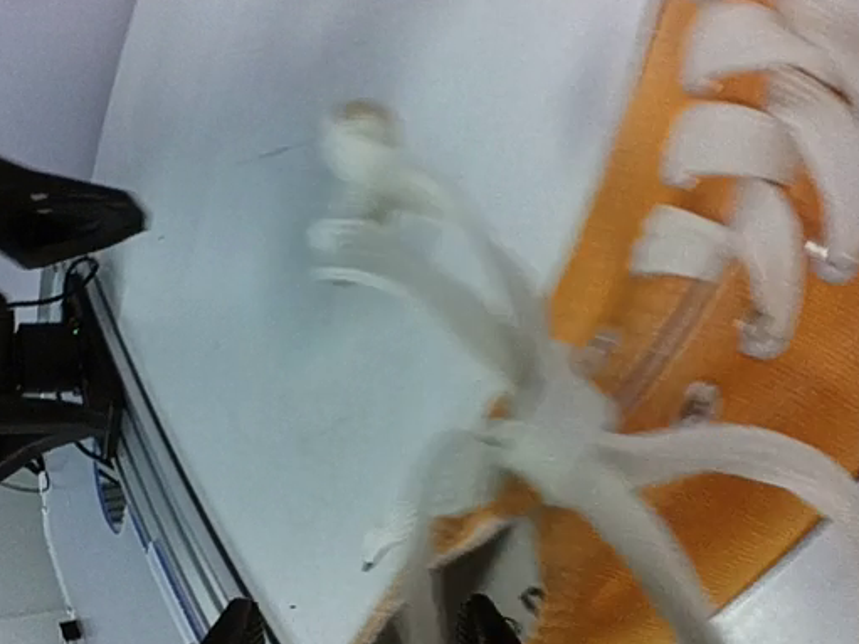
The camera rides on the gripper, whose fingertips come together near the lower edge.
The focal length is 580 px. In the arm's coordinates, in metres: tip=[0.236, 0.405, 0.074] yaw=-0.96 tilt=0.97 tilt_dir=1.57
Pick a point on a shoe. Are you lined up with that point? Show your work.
Shoe: pixel (727, 318)
Going straight down, the gripper lands at: (587, 519)
Error right in the image ≈ 0.051 m
Error up in the image ≈ 0.051 m
Image right, in the arm's axes = (cos(yaw), sin(yaw)) = (cos(-0.96), sin(-0.96)) = (0.574, -0.819)
Image up, in the arm's axes = (-sin(yaw), cos(yaw)) = (0.819, 0.574)
Move = error right × image right + error up × image up = 0.051 × (0.574, -0.819) + 0.051 × (0.819, 0.574) = (0.071, -0.012) m
Goal = tip + move = (0.236, 0.405) + (0.071, -0.012) = (0.307, 0.393) m
Distance to move = √(0.071² + (-0.012)²) = 0.072 m
Lined up (within 0.02 m)? 0.072 ≥ 0.02, so no
